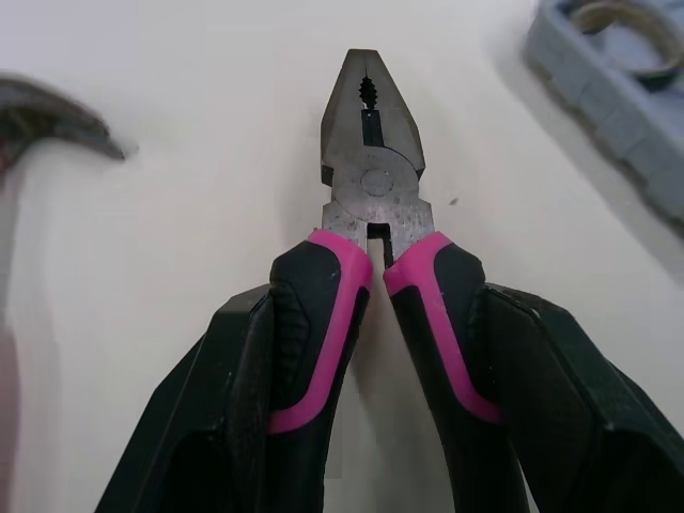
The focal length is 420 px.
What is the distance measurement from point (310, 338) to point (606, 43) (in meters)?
0.17

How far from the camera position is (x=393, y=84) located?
0.11 m

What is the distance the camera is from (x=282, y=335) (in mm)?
80

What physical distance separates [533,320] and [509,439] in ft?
0.08

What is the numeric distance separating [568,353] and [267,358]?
0.160ft

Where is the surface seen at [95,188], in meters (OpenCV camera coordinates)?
(-0.077, -0.022, 0.129)

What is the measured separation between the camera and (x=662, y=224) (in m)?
0.14

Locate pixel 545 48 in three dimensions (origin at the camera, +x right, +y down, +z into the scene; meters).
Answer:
(0.074, -0.078, 0.153)

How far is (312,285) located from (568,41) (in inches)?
5.26

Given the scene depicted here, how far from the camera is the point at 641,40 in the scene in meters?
0.17

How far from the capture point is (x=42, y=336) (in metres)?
0.11

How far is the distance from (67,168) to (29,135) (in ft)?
0.05

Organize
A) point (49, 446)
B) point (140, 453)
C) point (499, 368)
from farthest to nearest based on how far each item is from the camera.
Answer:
point (49, 446)
point (499, 368)
point (140, 453)

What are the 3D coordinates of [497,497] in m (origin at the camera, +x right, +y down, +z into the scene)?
(0.027, 0.042, 0.073)

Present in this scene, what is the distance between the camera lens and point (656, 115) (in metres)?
0.13

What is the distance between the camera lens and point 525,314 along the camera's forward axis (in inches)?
2.74

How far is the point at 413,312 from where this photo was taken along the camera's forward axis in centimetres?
8.3

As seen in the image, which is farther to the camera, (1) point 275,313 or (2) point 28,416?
(2) point 28,416

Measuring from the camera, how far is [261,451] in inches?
2.67

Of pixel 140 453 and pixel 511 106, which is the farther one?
pixel 511 106

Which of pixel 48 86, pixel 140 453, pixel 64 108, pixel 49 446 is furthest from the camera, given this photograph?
pixel 48 86

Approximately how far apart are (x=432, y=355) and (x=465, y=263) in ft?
0.07

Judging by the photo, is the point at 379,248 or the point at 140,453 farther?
the point at 379,248
